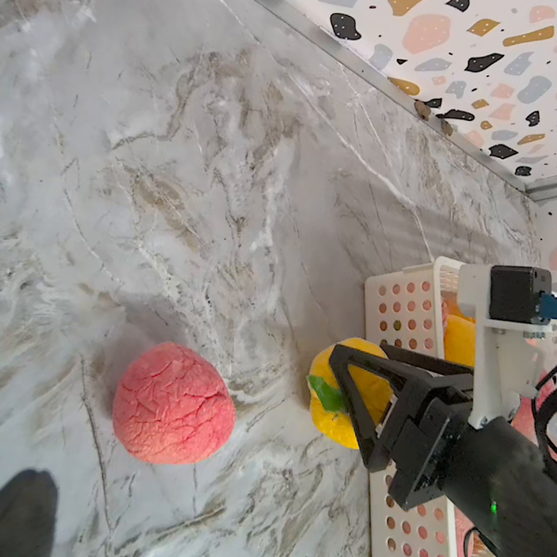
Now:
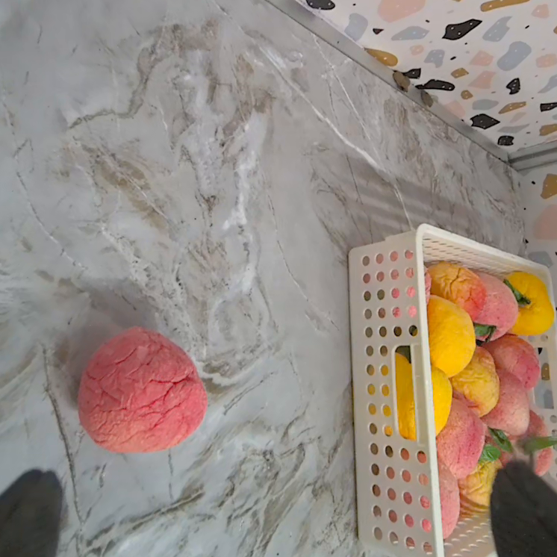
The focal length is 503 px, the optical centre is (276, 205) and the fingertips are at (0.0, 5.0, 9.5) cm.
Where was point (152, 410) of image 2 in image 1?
[185, 424]
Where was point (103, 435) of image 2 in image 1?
[137, 446]
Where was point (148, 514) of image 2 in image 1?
[172, 526]
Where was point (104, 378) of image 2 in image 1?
[141, 390]
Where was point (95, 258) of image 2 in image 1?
[132, 274]
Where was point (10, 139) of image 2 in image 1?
[59, 158]
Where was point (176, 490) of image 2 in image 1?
[200, 503]
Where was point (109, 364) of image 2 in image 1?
[145, 377]
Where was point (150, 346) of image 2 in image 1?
[184, 361]
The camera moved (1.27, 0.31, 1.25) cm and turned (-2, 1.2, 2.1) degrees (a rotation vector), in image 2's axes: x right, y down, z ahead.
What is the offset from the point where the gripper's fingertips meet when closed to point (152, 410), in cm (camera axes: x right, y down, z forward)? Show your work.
In image 1: (185, 424)
Lens distortion: small
With the camera's turn undone = (185, 424) rotated by (2, -1.2, -2.1) degrees = (183, 408)
Parallax in x = 183 - 152 = 31 px
Pixels from centre = 183 - 276 = -93 px
Depth = (focal length * move right - pixels from centre * move ahead) / parallax = (503 * 1.27 - (-93) * 1.25) / 31 = (638.81 - (-116.25)) / 31 = 755.06 / 31 = 24.4 cm
Right of the camera ~ -6.0 cm
Down from the camera ~ 9.3 cm
From the fingertips = (right, down, depth) - fingertips = (-6.0, 9.3, 24.4) - (0.0, 5.0, 9.5) = (-6.0, 4.3, 14.9) cm
Between the fingers? no
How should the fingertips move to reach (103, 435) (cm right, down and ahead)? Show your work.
In image 1: (137, 446)
Lens distortion: small
With the camera's turn undone = (137, 446) rotated by (2, -1.2, -2.1) degrees = (136, 431)
Parallax in x = 136 - 103 = 33 px
Pixels from centre = 136 - 276 = -140 px
Depth = (focal length * move right - pixels from centre * move ahead) / parallax = (503 * 1.27 - (-140) * 1.25) / 33 = (638.81 - (-175)) / 33 = 813.81 / 33 = 24.7 cm
Right of the camera ~ -8.5 cm
Down from the camera ~ 10.6 cm
From the fingertips = (right, down, depth) - fingertips = (-8.5, 10.6, 24.7) - (0.0, 5.0, 9.5) = (-8.5, 5.6, 15.2) cm
Between the fingers? no
